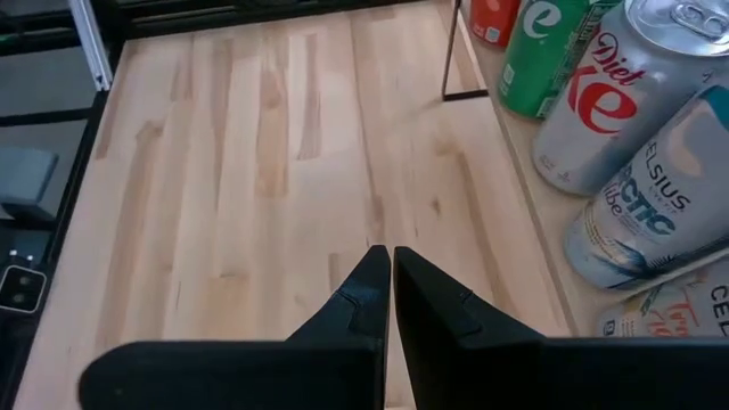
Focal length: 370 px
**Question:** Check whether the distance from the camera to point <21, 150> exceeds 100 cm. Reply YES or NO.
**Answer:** NO

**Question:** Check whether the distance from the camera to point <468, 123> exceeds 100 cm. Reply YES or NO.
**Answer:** NO

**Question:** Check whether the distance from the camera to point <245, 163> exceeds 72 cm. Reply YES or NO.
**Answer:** NO

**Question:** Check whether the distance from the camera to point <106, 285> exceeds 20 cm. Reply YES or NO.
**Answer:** YES

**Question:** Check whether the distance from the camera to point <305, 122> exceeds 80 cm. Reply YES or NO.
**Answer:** NO

